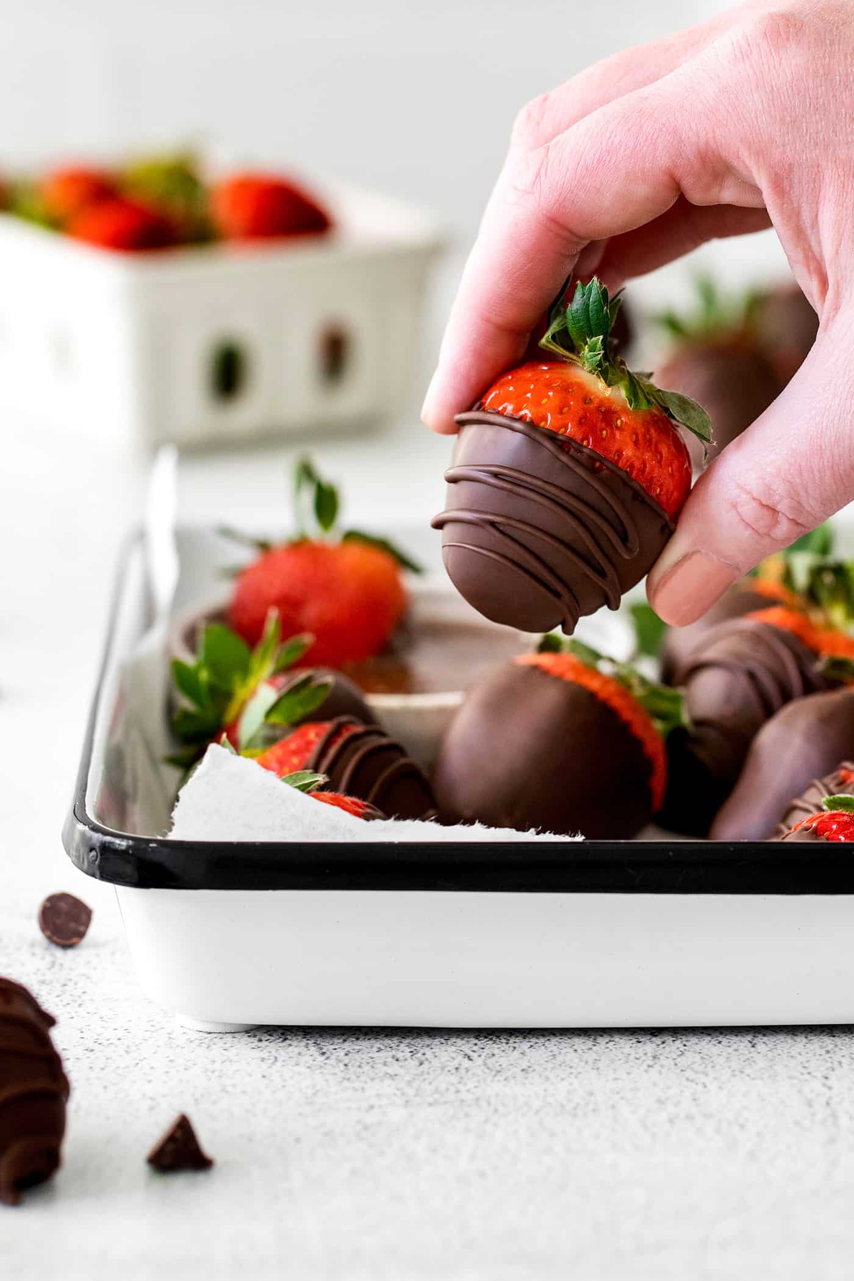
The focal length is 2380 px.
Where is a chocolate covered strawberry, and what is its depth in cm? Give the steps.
Position in the image: (566, 477)
Edges: (512, 625), (617, 297)
Size in the image = √((617 - 512)² + (625 - 297)²) = 344 px
Actual size ≈ 4.9 cm
Distance from the camera = focal length · actual size / size in the image = 2380 · 4.9 / 344 = 33.9 cm
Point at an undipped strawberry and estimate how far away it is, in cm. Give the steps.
Position in the image: (322, 583)
Edges: (256, 545), (392, 629)
Size in the image = √((392 - 256)² + (629 - 545)²) = 160 px
Actual size ≈ 3.0 cm
Distance from the camera = focal length · actual size / size in the image = 2380 · 3.0 / 160 = 44.6 cm
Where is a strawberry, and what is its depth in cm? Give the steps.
Position in the image: (559, 746)
Edges: (435, 766), (681, 723)
Size in the image = √((681 - 435)² + (766 - 723)²) = 250 px
Actual size ≈ 3.9 cm
Distance from the camera = focal length · actual size / size in the image = 2380 · 3.9 / 250 = 37.1 cm
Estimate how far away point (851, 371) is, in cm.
32.5
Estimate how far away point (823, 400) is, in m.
0.327
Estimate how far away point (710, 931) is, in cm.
32.7
